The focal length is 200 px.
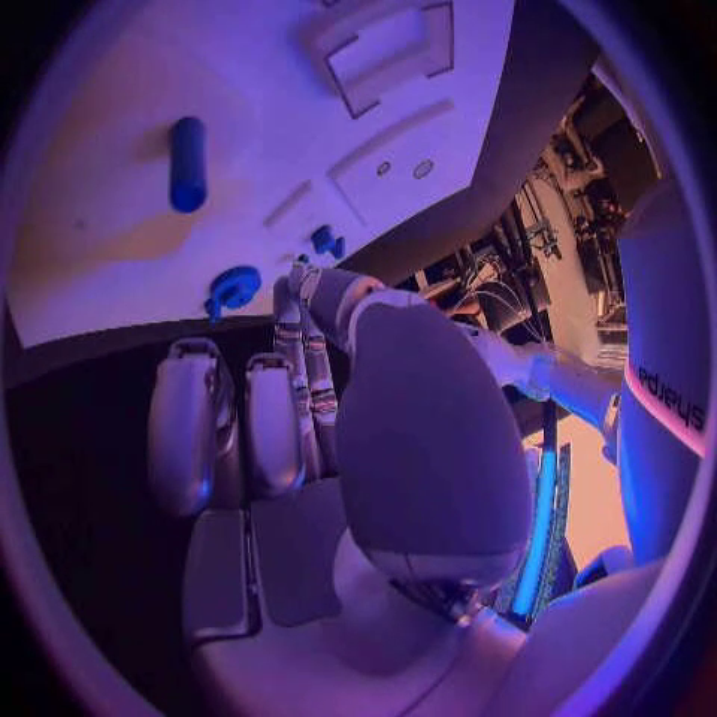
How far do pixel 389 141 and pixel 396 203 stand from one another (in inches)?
3.88

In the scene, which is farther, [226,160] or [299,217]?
[299,217]

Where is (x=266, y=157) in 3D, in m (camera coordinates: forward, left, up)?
(0.104, 0.059, 0.109)

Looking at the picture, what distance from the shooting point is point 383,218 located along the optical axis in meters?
0.244

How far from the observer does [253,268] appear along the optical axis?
21.1 centimetres

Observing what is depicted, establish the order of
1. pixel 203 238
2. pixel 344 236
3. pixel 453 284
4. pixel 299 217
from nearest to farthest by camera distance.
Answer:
pixel 203 238, pixel 299 217, pixel 344 236, pixel 453 284

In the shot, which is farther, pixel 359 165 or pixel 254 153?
pixel 359 165

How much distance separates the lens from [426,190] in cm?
21.2

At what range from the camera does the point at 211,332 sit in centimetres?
30.0

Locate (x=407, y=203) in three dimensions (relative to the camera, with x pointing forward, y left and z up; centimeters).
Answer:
(22.8, -7.0, 15.9)

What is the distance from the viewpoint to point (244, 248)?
177mm

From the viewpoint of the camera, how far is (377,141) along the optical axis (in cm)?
12.4

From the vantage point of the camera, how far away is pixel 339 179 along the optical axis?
0.152 m

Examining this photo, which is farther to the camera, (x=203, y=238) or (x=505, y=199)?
(x=505, y=199)

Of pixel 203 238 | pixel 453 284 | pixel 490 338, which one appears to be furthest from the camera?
pixel 453 284

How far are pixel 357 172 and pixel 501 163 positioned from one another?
23.7 cm

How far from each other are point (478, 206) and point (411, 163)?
0.269 meters

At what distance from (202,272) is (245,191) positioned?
3.62 inches

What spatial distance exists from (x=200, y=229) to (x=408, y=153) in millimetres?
186

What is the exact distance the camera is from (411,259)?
483 millimetres

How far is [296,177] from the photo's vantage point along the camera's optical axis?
0.433 feet

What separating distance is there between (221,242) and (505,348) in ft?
1.645

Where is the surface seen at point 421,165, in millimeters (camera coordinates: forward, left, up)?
(163, -70, 157)
